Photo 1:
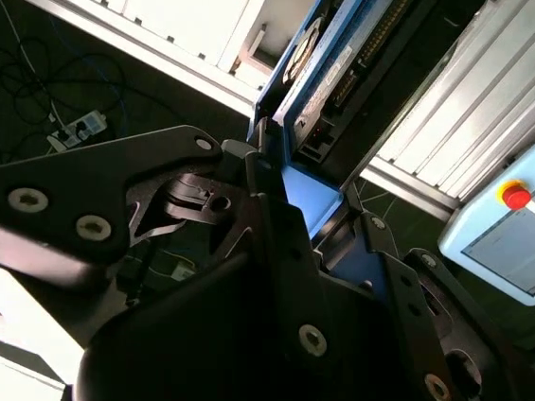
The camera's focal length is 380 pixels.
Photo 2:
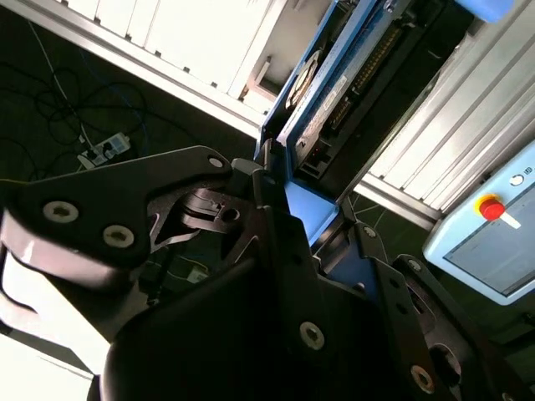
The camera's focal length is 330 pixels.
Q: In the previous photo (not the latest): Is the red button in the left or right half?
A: Right
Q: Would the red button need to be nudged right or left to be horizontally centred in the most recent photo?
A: Left
